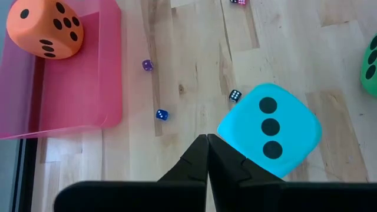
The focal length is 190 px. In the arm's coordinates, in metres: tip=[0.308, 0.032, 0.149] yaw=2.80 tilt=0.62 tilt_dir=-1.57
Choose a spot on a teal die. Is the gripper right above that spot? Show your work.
Teal die: pixel (270, 127)
Going straight down, the gripper lands at: (225, 148)
Gap right in the image ≈ 0.047 m
Gap up in the image ≈ 0.016 m
Image right, in the arm's axes = (cos(yaw), sin(yaw)) = (cos(2.80), sin(2.80)) = (-0.942, 0.335)
Image up, in the arm's axes = (-sin(yaw), cos(yaw)) = (-0.335, -0.942)
Move = gap right × image right + gap up × image up = 0.047 × (-0.942, 0.335) + 0.016 × (-0.335, -0.942) = (-0.050, 0.001) m
Target = tip + move = (0.308, 0.032) + (-0.050, 0.001) = (0.258, 0.033) m
Length of the move = √((-0.050)² + 0.001²) = 0.050 m
Lined up (within 0.02 m)? 0.050 ≥ 0.02, so no
